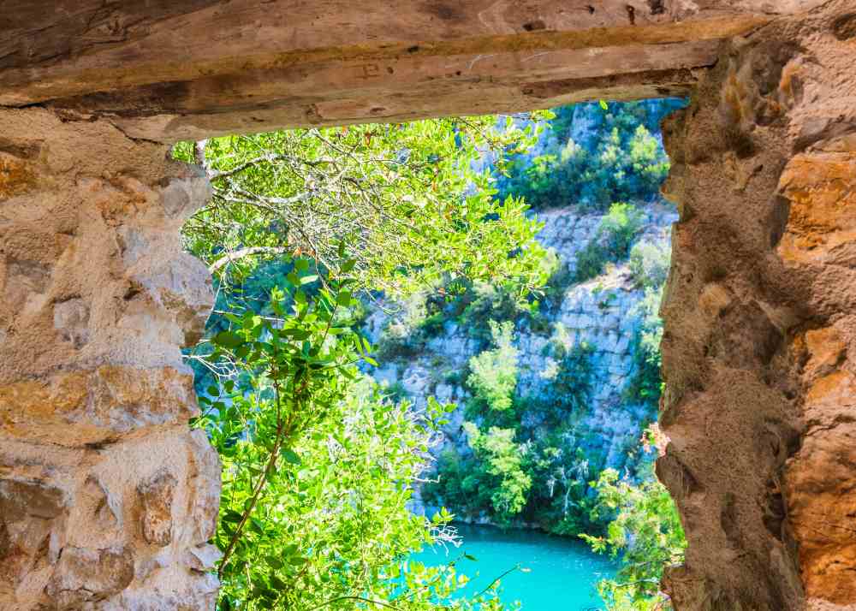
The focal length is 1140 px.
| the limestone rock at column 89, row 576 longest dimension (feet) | 0.6 |
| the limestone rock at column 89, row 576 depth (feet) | 7.2 |
